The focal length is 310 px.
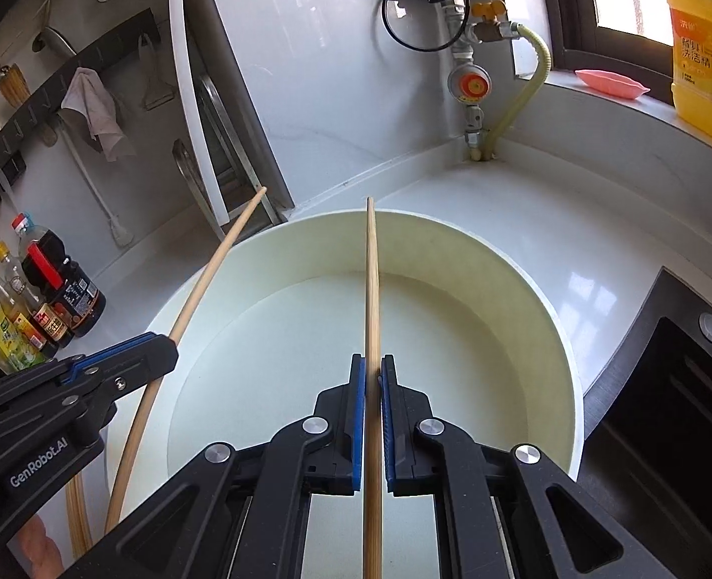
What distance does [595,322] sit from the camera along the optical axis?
191 mm

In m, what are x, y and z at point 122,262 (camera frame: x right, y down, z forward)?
(-0.460, -0.056, 0.475)

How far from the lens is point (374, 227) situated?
0.615 feet

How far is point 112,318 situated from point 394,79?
1.834 ft

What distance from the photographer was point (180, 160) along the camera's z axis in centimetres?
28.8

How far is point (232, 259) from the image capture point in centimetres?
24.5

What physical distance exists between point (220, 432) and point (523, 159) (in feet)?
1.55

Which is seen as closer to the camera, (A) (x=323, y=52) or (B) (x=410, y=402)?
(B) (x=410, y=402)

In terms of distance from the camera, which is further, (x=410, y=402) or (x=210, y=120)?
(x=210, y=120)

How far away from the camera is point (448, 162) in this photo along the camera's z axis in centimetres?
41.1

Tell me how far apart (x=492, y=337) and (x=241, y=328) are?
0.20 metres

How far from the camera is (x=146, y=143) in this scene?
399 millimetres

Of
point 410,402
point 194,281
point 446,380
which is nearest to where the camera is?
point 410,402

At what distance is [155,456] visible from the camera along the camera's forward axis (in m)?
0.17

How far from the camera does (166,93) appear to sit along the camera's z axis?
1.111 ft

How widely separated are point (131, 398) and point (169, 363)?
0.11 m

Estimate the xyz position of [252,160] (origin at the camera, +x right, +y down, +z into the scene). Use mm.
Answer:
(-126, -156, 334)

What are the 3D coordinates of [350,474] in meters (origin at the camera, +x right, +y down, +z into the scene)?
(-0.002, 0.044, 0.064)

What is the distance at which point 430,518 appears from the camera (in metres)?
0.12

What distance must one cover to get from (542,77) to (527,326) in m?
0.29

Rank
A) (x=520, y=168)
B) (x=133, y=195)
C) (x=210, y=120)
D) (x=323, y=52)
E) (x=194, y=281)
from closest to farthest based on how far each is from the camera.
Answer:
(x=194, y=281) → (x=323, y=52) → (x=210, y=120) → (x=520, y=168) → (x=133, y=195)

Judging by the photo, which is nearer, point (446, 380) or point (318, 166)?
point (446, 380)

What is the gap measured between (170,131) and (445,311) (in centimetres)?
52.5
